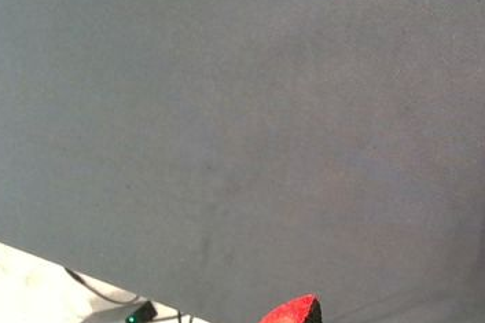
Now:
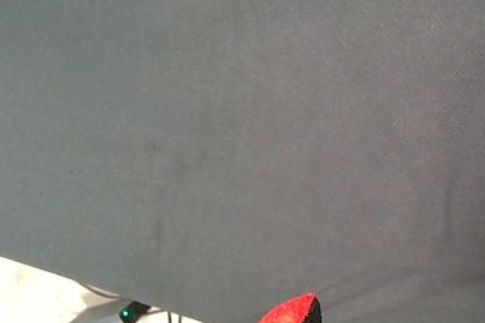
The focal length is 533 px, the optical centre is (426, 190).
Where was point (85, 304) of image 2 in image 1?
[92, 308]
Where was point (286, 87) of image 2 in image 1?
[339, 118]
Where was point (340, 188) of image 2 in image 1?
[382, 214]
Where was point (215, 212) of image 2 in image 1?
[261, 230]
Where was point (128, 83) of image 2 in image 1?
[190, 107]
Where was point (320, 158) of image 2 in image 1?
[366, 185]
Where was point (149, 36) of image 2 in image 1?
[213, 66]
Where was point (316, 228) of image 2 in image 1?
[357, 250]
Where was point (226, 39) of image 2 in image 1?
[286, 72]
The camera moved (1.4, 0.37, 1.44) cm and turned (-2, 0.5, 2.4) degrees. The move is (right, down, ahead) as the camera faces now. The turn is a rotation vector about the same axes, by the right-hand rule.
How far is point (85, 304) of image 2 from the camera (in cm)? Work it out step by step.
Same point in image 1: (92, 308)
Lens distortion: too large to triangulate
Depth ≈ 136.4 cm
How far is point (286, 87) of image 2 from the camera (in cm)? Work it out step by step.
Same point in image 1: (339, 118)
Lens distortion: small
Corrected for the turn = (339, 118) rotated by (2, -0.5, -2.4) degrees = (330, 103)
Parallax in x = 330 − 286 = 44 px
Pixels from centre = 330 − 426 = -96 px
Depth = (focal length × move right − pixels from centre × move ahead) ÷ parallax = (533 × 1.4 − (-96) × 1.44) ÷ 44 = (746.2 − (-138.24)) ÷ 44 = 884.44 ÷ 44 = 20.1 cm
